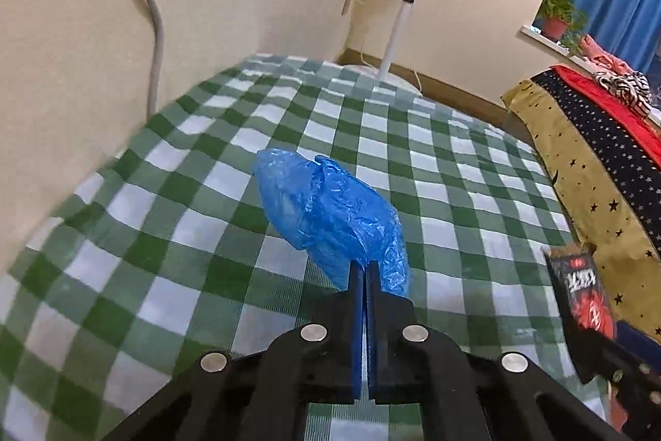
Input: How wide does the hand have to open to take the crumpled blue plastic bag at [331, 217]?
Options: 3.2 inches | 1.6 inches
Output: 1.6 inches
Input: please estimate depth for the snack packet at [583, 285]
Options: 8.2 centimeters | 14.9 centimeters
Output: 14.9 centimeters
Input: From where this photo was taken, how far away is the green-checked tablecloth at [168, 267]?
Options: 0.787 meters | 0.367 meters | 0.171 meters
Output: 0.171 meters
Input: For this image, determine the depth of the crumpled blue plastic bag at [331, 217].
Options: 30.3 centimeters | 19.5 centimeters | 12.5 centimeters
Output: 12.5 centimeters
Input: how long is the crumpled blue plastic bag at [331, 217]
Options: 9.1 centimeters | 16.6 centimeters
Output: 9.1 centimeters
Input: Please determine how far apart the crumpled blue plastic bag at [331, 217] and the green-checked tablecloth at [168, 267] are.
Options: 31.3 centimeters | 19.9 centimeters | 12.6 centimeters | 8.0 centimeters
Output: 12.6 centimeters
